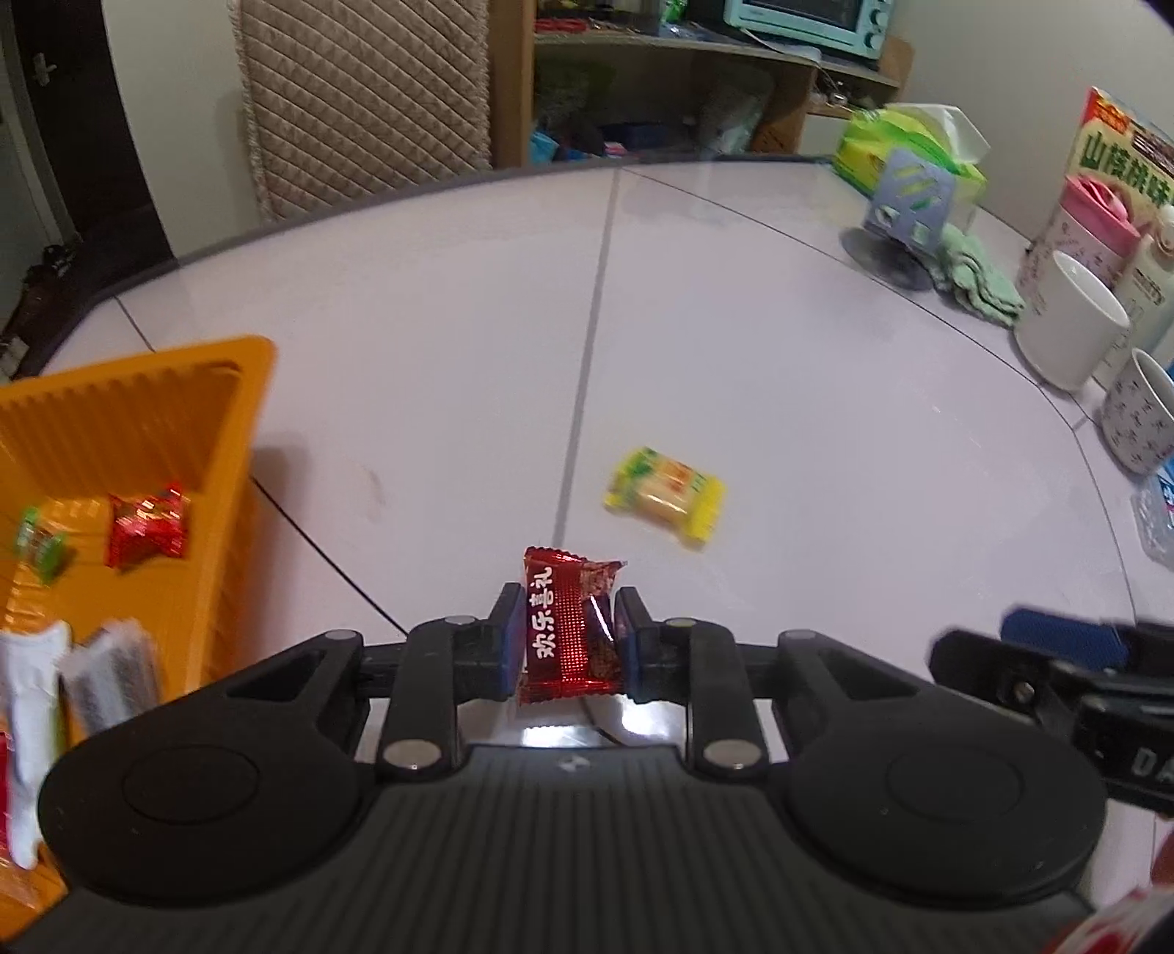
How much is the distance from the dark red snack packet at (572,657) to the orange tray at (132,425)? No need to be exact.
Roughly 21 cm
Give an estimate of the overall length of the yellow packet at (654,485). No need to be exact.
Roughly 5 cm
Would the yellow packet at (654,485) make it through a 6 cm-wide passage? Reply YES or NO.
YES
